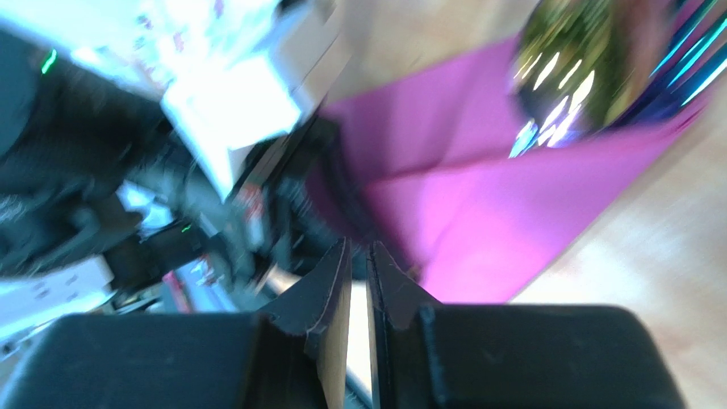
Sideways, where's the pink paper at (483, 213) compared to the fingertips (centimetres)? 6.4 centimeters right
What is the forward (approach-axis) distance from the jaw tips to the pink paper (centimetres)? ~3.3 centimeters
